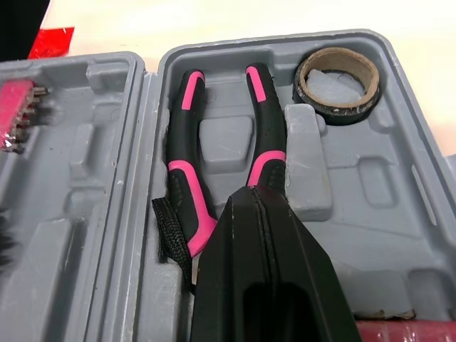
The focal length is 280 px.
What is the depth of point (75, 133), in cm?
14.3
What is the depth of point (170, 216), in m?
0.103
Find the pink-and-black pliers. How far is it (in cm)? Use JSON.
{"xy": [190, 203], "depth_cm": 10.6}
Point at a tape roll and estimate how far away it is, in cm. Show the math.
Location: (339, 60)
Edges: (304, 61), (371, 107)
Size in the image = sqrt((371 - 304)**2 + (107 - 61)**2) = 81 px
Physical size ~ 3.9 cm
Distance from the camera = focal length * physical size / size in the image = 280 * 3.9 / 81 = 13.5 cm
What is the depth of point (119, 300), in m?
0.093
